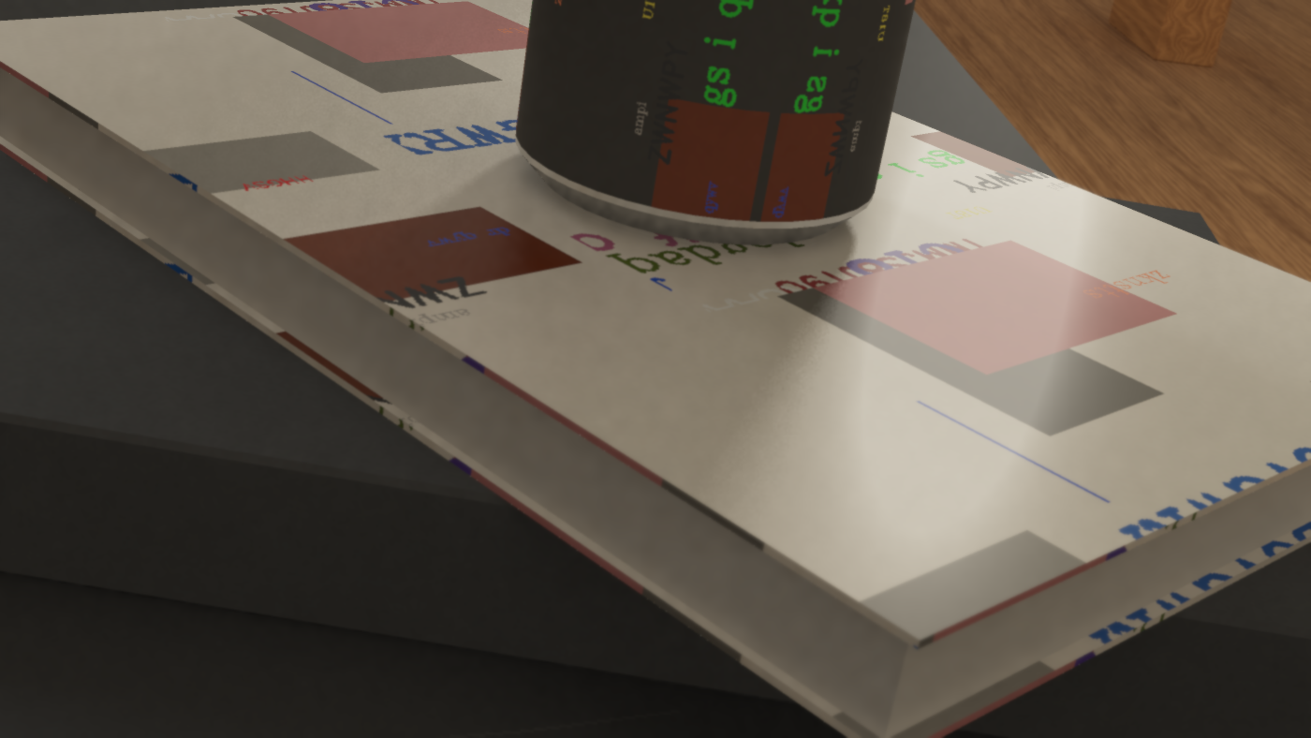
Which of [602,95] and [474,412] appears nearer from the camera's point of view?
[474,412]

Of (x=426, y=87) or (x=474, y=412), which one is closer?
(x=474, y=412)

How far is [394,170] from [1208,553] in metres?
0.121

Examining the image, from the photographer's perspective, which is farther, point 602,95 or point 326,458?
point 602,95

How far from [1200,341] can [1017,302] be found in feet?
0.081

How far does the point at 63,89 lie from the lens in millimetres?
268

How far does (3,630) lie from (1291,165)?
2.940m

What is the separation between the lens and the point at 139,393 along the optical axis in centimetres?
21.6

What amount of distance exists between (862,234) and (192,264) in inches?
3.69

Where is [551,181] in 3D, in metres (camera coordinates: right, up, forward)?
(-0.014, 0.026, 0.255)

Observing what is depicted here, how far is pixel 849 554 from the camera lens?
0.585 ft

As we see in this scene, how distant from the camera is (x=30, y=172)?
27.4 centimetres

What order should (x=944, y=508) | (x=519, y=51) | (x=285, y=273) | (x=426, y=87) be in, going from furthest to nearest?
(x=519, y=51) > (x=426, y=87) > (x=285, y=273) > (x=944, y=508)

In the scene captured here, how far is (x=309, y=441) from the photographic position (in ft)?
0.695

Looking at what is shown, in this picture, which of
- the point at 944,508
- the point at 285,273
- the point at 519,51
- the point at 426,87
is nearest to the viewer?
the point at 944,508

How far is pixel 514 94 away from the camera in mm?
301

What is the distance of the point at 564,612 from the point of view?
0.696 feet

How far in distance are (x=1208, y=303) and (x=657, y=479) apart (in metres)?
0.109

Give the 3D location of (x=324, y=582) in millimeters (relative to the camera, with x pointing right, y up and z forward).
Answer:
(-38, -25, 212)

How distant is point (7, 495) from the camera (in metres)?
0.210

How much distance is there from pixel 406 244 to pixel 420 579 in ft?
0.150

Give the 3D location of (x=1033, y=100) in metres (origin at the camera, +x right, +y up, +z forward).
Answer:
(0.623, 0.442, 3.036)

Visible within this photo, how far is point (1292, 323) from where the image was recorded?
0.847 feet
